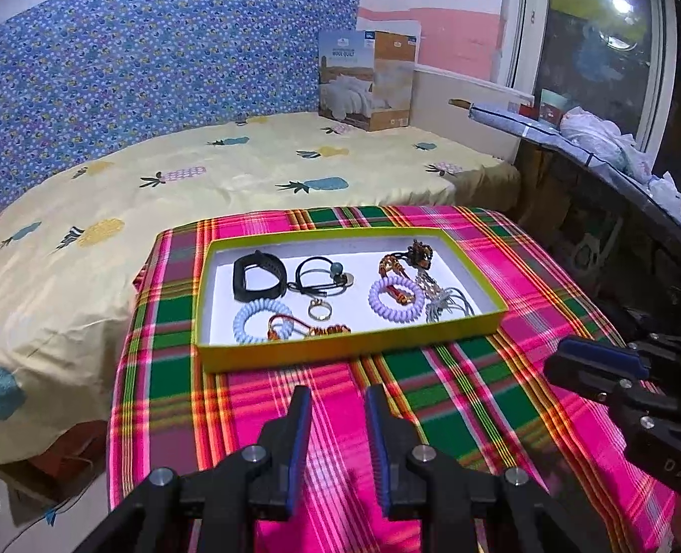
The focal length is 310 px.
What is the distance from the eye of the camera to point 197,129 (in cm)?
115.3

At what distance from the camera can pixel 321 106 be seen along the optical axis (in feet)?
4.988

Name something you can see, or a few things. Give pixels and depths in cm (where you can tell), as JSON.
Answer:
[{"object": "yellow pineapple sheet", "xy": [241, 170], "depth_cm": 80.6}, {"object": "quilt box", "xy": [367, 85], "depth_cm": 123.2}, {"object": "cluttered shelf", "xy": [593, 135]}, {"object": "black watch band", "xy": [259, 275]}, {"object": "pale blue coil tie", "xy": [259, 321]}, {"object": "gold ring", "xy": [320, 311]}]

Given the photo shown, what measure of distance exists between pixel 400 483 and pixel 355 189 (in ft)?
2.320

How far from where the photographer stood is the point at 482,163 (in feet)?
3.544

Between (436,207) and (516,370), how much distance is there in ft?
1.076

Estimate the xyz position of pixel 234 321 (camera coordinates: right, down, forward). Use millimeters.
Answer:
(-93, 38, 257)

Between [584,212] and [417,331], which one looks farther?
[584,212]

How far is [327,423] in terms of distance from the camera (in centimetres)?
20.0

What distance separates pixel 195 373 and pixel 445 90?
1.581 metres

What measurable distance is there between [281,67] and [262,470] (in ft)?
5.393

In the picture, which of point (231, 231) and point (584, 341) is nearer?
point (584, 341)

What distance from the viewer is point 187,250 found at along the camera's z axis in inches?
13.72

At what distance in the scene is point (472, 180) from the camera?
0.935 meters

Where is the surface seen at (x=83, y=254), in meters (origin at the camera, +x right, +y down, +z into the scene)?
(-0.495, -0.062, 0.445)

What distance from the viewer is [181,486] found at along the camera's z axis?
0.061 m

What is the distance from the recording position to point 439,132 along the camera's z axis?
140.3cm
